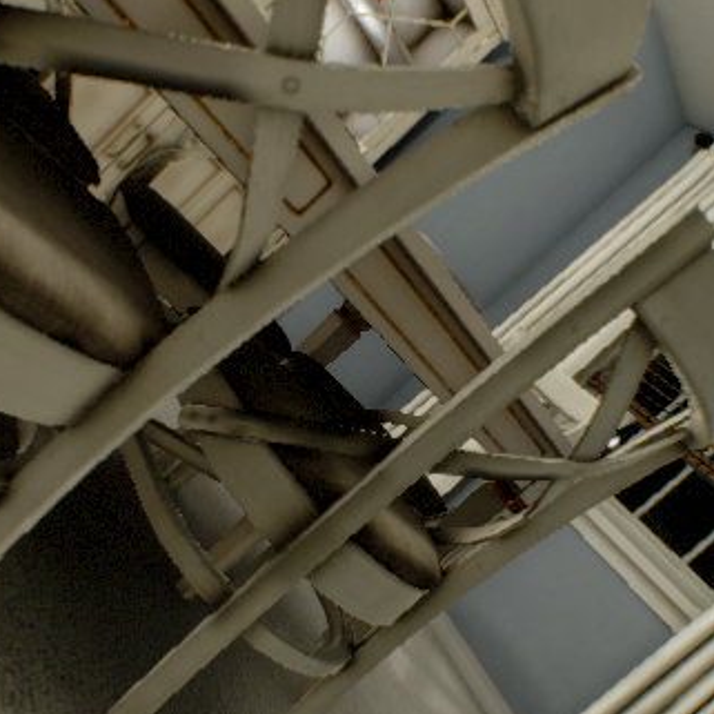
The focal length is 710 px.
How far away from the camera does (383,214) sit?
0.66 metres

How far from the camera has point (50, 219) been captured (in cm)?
69

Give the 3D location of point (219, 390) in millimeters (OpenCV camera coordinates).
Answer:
(-193, 50, 998)

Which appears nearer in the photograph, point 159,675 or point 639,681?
point 159,675

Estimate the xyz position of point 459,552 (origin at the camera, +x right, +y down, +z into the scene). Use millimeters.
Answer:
(208, 400, 1413)

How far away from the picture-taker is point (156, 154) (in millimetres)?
1717

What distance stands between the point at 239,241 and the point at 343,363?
9.47ft

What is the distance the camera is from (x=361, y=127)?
3173 millimetres

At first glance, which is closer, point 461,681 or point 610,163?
point 461,681

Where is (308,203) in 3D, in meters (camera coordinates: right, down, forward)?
(-0.06, -0.18, 0.89)

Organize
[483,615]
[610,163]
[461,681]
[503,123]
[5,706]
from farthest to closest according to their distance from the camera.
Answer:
1. [610,163]
2. [483,615]
3. [461,681]
4. [5,706]
5. [503,123]

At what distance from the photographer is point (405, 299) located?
3.37 ft

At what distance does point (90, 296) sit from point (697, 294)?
0.61m

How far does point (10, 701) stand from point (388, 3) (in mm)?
3048

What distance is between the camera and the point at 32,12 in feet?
1.57

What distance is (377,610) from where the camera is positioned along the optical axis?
3.12 feet

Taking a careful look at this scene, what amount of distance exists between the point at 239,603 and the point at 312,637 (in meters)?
1.03

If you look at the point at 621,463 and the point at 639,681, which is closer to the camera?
the point at 621,463

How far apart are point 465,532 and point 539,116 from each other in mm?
711

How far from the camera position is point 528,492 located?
54.9 inches

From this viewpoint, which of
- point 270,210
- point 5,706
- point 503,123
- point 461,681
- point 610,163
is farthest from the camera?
point 610,163

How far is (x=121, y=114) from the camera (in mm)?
2563

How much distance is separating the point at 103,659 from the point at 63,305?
722 mm
